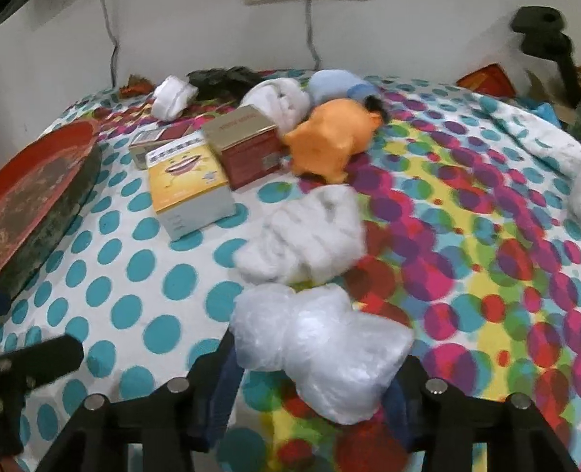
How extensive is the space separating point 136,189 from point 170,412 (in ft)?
0.742

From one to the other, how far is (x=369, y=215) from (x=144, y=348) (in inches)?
6.37

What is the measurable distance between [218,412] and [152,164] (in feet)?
0.640

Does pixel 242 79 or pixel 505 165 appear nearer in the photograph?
pixel 505 165

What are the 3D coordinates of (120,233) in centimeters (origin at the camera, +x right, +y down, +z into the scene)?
(-13.4, -0.3, 20.7)

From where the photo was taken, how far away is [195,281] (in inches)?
6.71

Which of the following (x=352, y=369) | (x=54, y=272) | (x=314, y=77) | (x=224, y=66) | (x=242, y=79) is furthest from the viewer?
(x=224, y=66)

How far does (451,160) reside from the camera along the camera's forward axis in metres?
0.224

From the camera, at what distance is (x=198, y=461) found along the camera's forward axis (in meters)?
0.103

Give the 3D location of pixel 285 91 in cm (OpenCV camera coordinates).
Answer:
(-0.6, -12.3, 23.2)

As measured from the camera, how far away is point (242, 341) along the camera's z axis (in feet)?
0.315

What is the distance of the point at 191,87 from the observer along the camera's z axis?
32.3 cm

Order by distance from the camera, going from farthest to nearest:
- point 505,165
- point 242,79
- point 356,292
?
point 242,79, point 505,165, point 356,292

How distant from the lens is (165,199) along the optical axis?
17.9cm

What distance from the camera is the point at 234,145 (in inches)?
7.55

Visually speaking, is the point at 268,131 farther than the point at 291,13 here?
No

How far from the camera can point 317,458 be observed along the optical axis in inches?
4.00

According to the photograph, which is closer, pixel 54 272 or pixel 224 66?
pixel 54 272

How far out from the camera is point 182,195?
178 mm

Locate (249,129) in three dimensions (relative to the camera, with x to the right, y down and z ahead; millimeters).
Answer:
(-29, -74, 196)

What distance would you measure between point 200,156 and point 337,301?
6.25 inches

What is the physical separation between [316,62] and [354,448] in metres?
0.439

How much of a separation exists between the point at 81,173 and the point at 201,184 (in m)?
0.152
